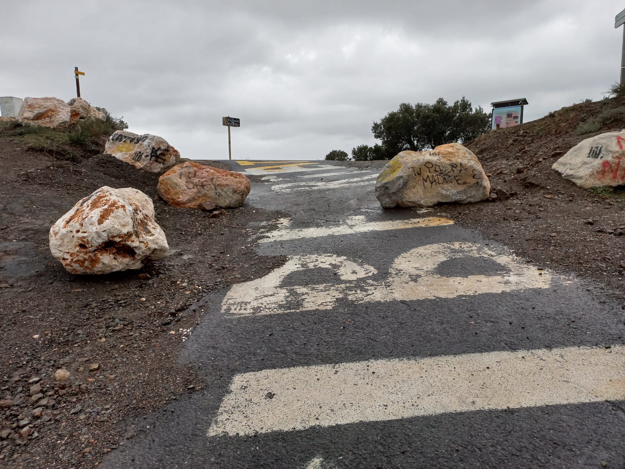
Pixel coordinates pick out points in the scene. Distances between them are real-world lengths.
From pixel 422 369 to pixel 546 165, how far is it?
7.58 metres

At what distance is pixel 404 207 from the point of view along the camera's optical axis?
302 inches

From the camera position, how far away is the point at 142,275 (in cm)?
467

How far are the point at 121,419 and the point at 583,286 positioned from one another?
4.28 meters

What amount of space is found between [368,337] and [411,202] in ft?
15.3

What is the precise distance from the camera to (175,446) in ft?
7.53

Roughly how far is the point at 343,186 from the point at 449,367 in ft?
26.1

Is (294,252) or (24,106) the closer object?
(294,252)

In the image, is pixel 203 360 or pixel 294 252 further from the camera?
pixel 294 252

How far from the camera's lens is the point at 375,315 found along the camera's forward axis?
369 cm

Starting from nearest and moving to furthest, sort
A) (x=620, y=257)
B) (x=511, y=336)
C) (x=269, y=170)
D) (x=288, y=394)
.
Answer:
(x=288, y=394)
(x=511, y=336)
(x=620, y=257)
(x=269, y=170)

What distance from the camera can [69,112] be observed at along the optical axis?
12.1 metres

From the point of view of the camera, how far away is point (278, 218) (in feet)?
25.6

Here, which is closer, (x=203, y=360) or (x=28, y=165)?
(x=203, y=360)

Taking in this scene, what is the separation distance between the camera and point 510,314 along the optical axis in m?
3.58

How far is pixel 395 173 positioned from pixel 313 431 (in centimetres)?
595

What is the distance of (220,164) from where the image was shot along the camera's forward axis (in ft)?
51.7

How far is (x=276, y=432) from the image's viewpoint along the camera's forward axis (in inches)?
94.0

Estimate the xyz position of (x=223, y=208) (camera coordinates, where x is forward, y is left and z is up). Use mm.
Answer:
(8359, 1892, 545)

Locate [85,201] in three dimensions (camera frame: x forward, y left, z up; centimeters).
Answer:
(473, 273, 40)

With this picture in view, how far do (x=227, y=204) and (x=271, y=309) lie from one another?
4.82 meters

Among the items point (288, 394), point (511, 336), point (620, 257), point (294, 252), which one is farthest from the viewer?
point (294, 252)

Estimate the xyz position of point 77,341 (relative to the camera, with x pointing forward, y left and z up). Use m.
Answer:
(3.47, 2.08, -0.94)
